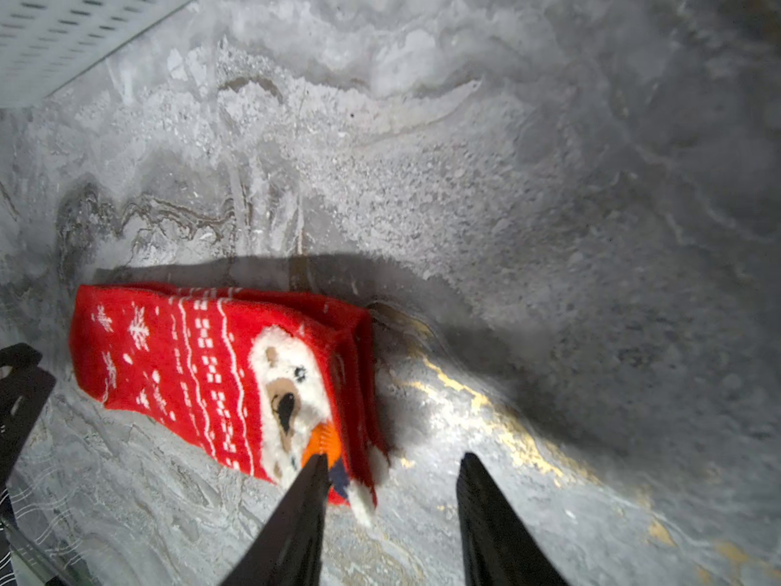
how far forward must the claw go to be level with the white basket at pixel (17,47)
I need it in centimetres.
around 12.6 centimetres
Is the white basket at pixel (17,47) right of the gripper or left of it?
left
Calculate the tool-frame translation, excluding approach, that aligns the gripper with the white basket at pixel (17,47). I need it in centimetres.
left 18.6 centimetres, then up 11.5 centimetres
